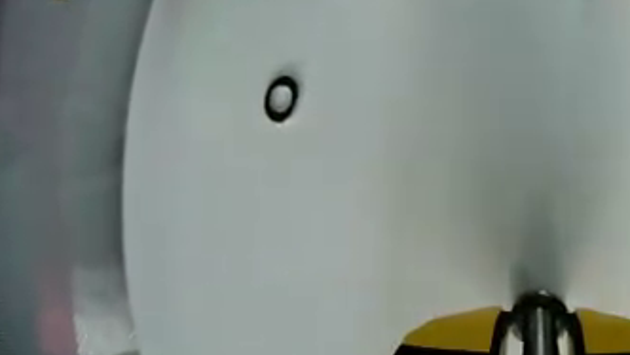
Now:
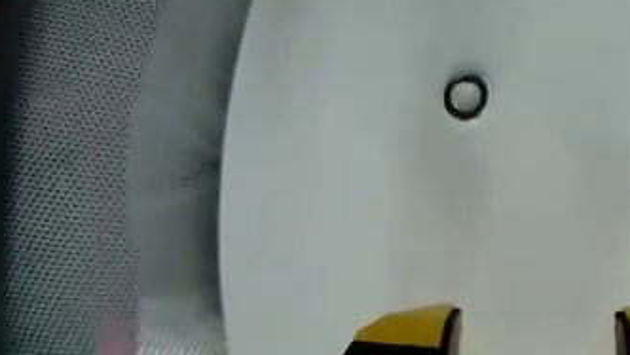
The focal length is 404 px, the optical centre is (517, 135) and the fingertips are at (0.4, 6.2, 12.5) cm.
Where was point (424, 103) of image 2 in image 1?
[248, 105]
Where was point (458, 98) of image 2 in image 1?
[274, 100]
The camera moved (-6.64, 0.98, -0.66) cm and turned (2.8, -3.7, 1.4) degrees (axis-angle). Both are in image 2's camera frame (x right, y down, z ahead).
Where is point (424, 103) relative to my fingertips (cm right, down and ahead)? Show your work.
In image 1: (248, 105)
Lens distortion: too large to triangulate
Estimated depth: about 15.9 cm
Right of the camera = (x - centre x) * depth / focal length = (424 - 517) * 15.9 / 404 = -3.7 cm
Down from the camera = (y - centre y) * depth / focal length = (103 - 135) * 15.9 / 404 = -1.3 cm
From the fingertips = (right, down, depth) - fingertips = (-3.7, -1.3, 15.9) - (0.4, 6.2, 12.5) = (-4.1, -7.5, 3.4) cm
If I closed now, would that point be between the fingertips? no
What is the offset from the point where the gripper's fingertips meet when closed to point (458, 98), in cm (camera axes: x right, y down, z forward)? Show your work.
In image 1: (274, 100)
Lens distortion: too large to triangulate
Estimated depth: about 15.8 cm
Right of the camera = (x - centre x) * depth / focal length = (458 - 517) * 15.8 / 404 = -2.3 cm
Down from the camera = (y - centre y) * depth / focal length = (98 - 135) * 15.8 / 404 = -1.4 cm
From the fingertips = (right, down, depth) - fingertips = (-2.3, -1.4, 15.8) - (0.4, 6.2, 12.5) = (-2.7, -7.6, 3.3) cm
If I closed now, would that point be between the fingertips? no
